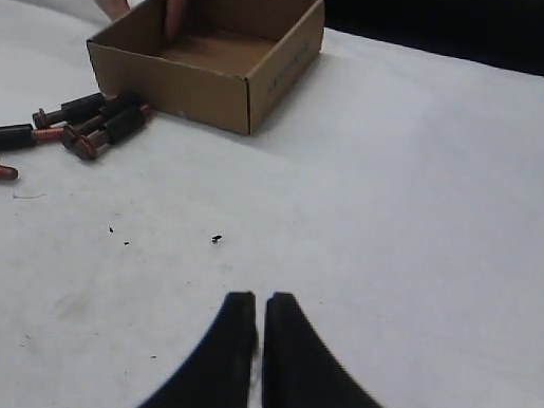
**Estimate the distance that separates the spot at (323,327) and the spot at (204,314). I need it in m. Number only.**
0.069

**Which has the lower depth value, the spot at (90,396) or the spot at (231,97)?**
spot at (90,396)

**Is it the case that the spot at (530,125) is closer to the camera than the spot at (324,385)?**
No

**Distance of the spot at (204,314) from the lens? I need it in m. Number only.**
0.302

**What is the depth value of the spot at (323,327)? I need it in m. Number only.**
0.295

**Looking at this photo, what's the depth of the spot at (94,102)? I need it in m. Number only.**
0.429

